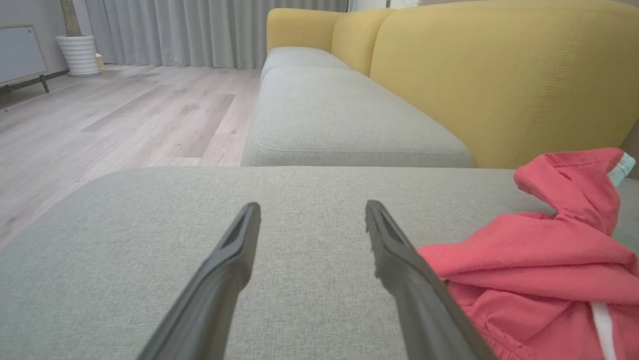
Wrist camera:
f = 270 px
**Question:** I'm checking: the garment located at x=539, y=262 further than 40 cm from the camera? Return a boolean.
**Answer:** False

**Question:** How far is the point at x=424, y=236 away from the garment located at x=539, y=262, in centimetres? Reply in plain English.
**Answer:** The point at x=424, y=236 and the garment located at x=539, y=262 are 10.3 cm apart.

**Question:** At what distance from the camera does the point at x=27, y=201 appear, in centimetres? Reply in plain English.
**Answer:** The depth of the point at x=27, y=201 is 85.9 cm.

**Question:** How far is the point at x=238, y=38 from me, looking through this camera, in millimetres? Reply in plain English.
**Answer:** Seen from the camera, the point at x=238, y=38 lies at a depth of 3306 mm.

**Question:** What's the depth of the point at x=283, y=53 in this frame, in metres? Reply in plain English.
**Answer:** The depth of the point at x=283, y=53 is 2.016 m.

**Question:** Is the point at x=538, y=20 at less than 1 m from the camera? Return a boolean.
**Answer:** True

